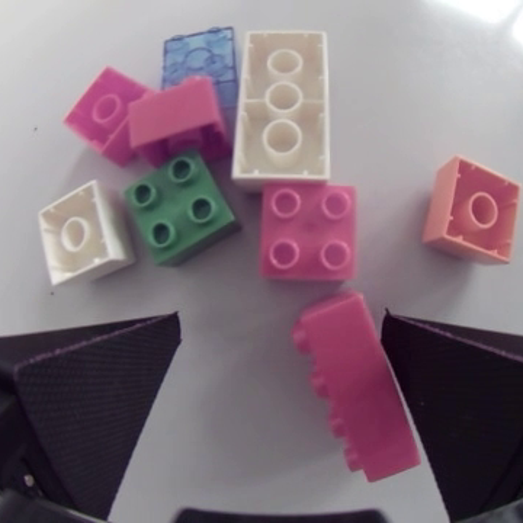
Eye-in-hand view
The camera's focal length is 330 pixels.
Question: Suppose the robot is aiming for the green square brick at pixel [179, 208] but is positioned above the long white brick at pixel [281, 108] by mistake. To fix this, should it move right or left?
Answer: left

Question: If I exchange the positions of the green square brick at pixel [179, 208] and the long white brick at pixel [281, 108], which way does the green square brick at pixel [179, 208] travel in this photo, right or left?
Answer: right

